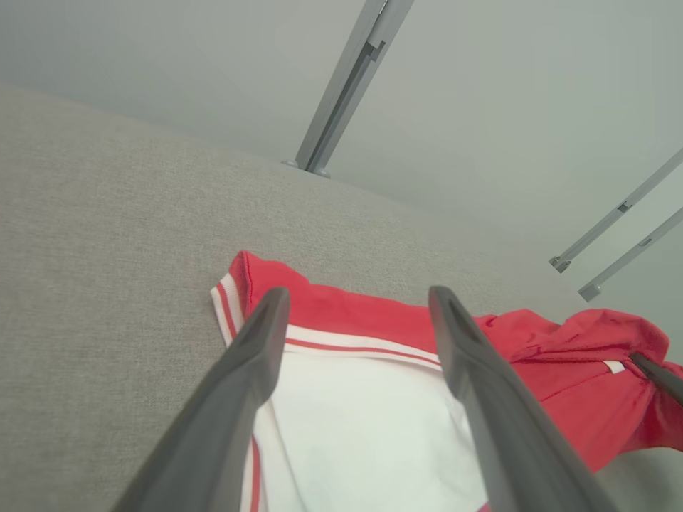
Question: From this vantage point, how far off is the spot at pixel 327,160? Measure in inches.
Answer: Somewhere near 28.0 inches.

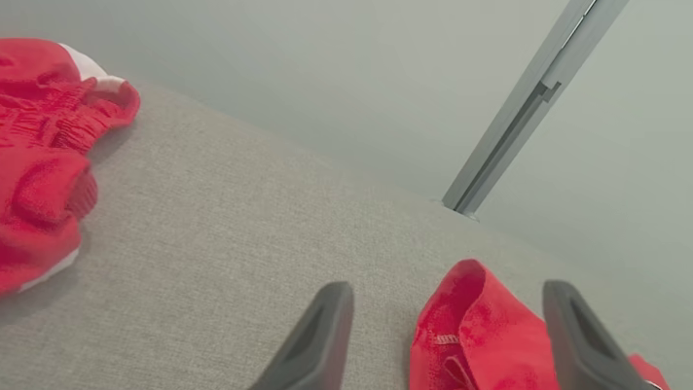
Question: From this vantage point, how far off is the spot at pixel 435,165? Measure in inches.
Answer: Somewhere near 29.9 inches.

